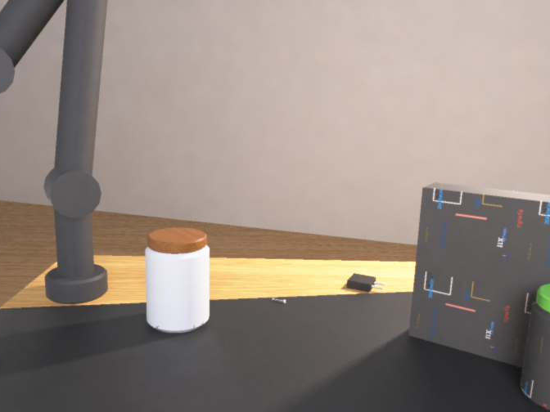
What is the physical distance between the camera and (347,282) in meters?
0.808

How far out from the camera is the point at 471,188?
614mm

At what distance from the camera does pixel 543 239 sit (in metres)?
0.549

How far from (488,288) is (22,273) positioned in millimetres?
2555

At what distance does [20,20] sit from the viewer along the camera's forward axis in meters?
0.645

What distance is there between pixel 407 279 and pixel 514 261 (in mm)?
305

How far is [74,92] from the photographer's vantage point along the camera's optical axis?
2.206 feet

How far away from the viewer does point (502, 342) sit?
1.933 feet

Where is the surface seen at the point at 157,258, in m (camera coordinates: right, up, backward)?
(-0.145, -0.065, -0.612)

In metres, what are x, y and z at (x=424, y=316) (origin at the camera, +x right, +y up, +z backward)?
(0.188, -0.140, -0.636)

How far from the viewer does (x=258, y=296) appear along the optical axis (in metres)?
0.765

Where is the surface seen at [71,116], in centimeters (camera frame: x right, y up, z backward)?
(-27.9, 12.3, -67.7)

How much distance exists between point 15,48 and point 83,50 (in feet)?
0.292

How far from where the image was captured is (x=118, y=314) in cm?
68.2

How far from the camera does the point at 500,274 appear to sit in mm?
578

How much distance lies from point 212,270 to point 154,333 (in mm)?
249
